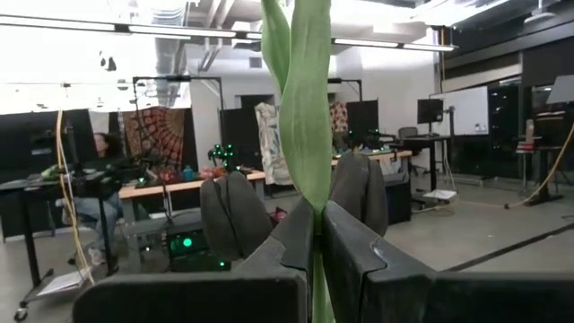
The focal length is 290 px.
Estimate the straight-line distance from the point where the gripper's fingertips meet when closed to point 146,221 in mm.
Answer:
2813

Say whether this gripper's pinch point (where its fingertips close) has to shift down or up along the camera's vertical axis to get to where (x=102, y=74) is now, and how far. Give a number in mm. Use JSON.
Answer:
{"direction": "up", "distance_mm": 1162}

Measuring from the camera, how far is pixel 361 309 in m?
0.06

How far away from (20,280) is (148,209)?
1349 mm

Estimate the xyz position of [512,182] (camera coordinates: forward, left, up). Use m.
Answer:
(4.601, -3.565, -0.294)

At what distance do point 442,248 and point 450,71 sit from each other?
12.467ft

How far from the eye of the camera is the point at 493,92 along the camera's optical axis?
15.129 feet

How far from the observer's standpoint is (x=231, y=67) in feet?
14.73

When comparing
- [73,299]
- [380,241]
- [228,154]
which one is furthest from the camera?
[228,154]

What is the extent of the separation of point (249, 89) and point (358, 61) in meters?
1.90

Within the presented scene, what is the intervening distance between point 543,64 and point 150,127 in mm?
5211

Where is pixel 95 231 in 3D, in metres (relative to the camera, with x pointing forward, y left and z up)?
(2.625, 1.775, -0.609)

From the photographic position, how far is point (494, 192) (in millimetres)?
4347

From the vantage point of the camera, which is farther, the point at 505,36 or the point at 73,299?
the point at 505,36

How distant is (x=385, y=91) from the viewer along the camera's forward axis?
16.612 ft

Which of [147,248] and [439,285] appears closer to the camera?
[439,285]

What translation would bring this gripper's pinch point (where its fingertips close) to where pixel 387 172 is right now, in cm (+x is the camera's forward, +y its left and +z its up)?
(381.2, -131.3, -9.5)

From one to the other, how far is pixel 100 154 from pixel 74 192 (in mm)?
502

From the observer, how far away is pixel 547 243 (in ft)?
8.72

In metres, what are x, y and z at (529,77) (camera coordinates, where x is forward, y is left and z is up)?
(4.141, -3.456, 1.250)

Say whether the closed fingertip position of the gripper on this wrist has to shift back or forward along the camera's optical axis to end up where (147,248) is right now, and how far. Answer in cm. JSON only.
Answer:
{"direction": "forward", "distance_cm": 241.8}

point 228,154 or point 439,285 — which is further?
point 228,154

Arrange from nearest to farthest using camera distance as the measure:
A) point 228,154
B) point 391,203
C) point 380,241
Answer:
1. point 380,241
2. point 228,154
3. point 391,203

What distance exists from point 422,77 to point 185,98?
4.14 meters

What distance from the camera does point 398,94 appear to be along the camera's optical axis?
202.67 inches

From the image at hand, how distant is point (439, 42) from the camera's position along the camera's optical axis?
194.21 inches

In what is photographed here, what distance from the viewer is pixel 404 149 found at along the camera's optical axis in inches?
157.15
